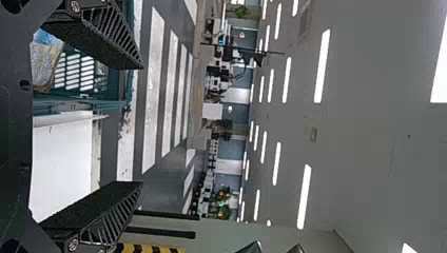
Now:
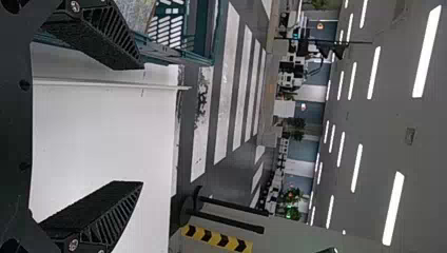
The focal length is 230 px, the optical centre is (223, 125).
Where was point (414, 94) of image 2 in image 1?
[315, 100]
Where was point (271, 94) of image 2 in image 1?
[199, 98]
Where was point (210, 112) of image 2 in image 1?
[135, 120]
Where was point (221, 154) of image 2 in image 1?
[150, 162]
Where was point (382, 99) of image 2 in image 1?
[293, 103]
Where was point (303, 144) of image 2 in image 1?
[231, 144]
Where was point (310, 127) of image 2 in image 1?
[237, 127]
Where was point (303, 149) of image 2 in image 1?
[231, 148]
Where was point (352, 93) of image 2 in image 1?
[271, 96]
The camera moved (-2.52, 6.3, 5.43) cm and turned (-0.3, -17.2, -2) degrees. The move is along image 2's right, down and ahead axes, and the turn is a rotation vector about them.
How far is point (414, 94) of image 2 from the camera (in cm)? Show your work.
In image 1: (315, 100)
Lens distortion: small
Without the rotation = (315, 100) rotated by (0.3, 17.2, 2) degrees = (410, 99)
Shift in y = 99 - 94 = 5 px, too small to triangulate
Estimated depth ≈ 337.5 cm
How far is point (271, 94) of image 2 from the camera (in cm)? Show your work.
In image 1: (199, 98)
Lens distortion: small
Without the rotation = (199, 98) rotated by (0.3, 17.2, 2) degrees = (270, 97)
Shift in y = 97 - 94 = 3 px, too small to triangulate
Estimated depth ≈ 726.6 cm
